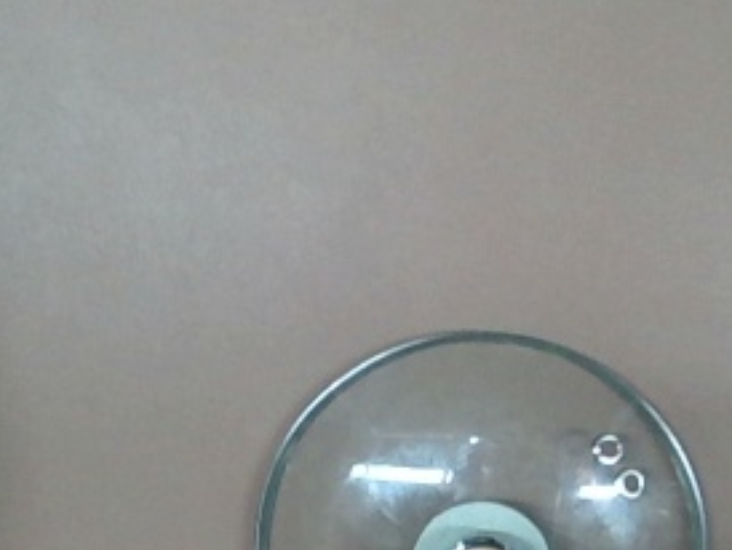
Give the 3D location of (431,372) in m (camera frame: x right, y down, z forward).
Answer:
(0.035, 0.052, 0.545)

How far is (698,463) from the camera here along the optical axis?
1.754 ft

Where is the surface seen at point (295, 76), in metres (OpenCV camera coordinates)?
(-0.036, -0.100, 0.554)

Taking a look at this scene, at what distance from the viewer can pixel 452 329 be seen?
0.546 metres

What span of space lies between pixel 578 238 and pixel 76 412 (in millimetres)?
283

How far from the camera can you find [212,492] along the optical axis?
0.555 meters

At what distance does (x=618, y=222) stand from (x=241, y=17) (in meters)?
0.220

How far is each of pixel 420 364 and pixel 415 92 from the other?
140 millimetres

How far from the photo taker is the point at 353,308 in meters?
0.550

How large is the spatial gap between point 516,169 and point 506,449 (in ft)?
0.480

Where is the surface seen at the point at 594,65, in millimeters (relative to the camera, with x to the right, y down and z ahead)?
(117, -105, 541)

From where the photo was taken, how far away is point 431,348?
546mm

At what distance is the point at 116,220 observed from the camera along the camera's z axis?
0.560 meters

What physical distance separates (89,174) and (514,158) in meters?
0.221

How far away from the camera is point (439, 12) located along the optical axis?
0.548 m

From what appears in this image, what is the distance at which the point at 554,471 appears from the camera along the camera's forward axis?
53.9 centimetres

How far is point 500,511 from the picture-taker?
0.511 meters

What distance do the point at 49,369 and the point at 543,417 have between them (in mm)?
265
